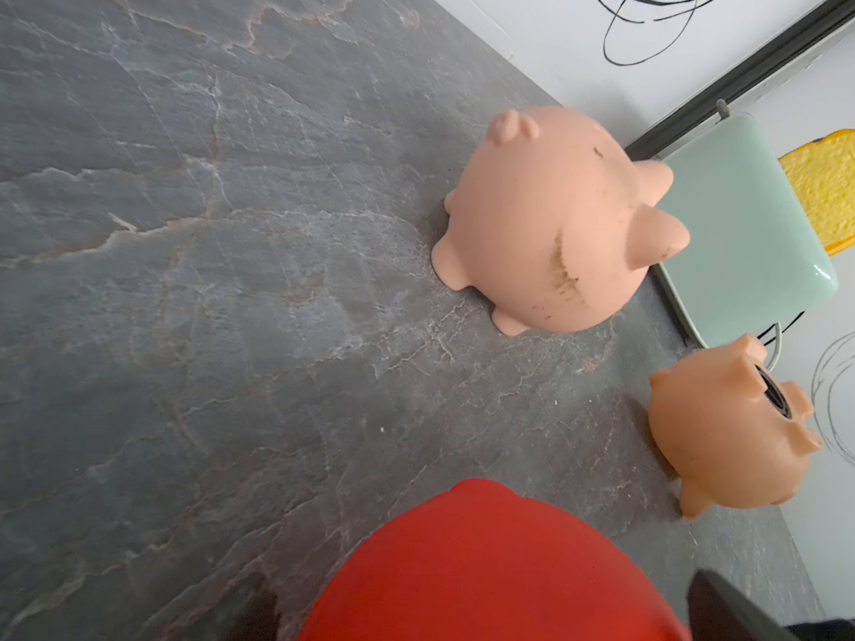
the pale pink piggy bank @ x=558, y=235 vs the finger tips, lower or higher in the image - Higher
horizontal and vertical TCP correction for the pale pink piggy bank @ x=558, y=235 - Right by 3.7cm, up by 3.5cm
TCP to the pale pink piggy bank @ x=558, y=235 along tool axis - 13.7cm
